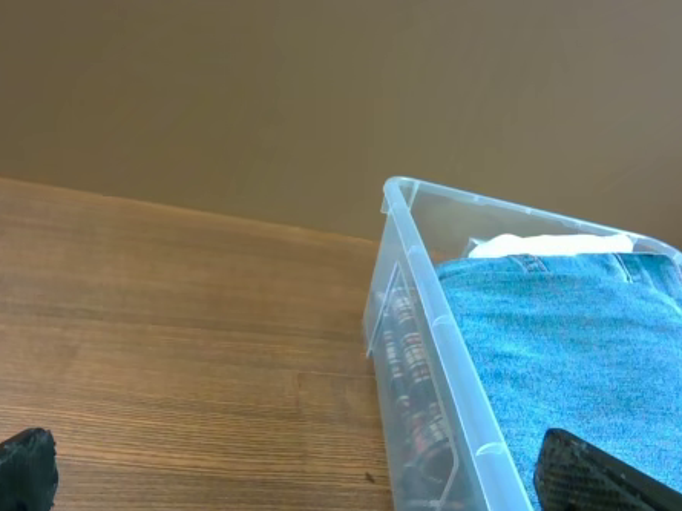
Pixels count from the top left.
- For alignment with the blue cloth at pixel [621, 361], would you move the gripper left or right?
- Right
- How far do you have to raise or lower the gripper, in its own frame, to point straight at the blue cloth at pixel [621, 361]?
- 68mm down
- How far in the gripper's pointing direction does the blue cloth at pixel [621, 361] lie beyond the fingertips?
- ~125mm
